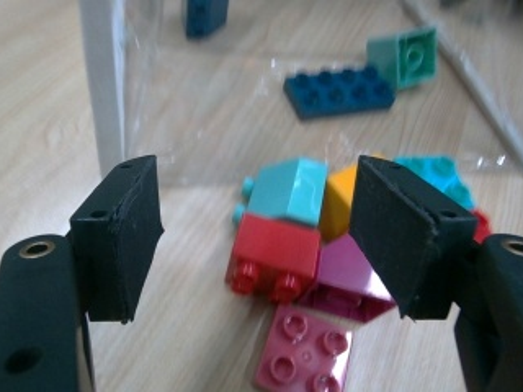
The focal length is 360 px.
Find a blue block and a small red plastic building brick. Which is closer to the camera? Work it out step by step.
Blue block: at (348, 90), depth ≈ 21.8 cm
Small red plastic building brick: at (303, 363), depth ≈ 13.1 cm
Depths: 13.1 < 21.8
Closer: small red plastic building brick
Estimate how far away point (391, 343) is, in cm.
14.8
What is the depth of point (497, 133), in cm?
22.6
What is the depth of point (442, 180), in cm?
17.6
